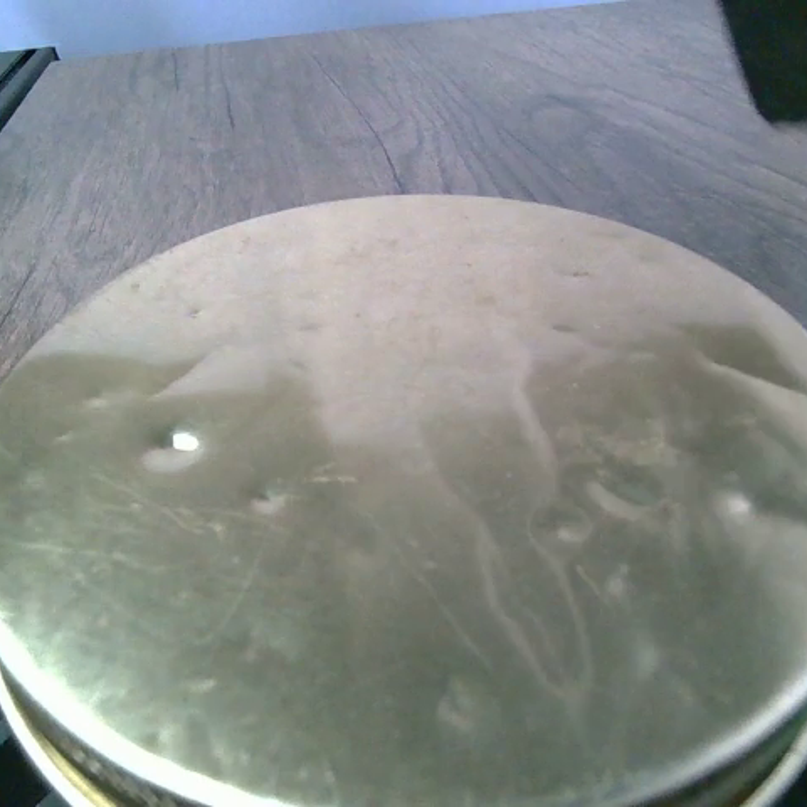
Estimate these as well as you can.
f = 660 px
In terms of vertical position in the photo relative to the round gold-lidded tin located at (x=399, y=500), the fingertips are further down.
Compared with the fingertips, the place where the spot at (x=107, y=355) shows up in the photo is higher.
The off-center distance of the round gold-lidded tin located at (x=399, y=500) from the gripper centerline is 2 millimetres left.
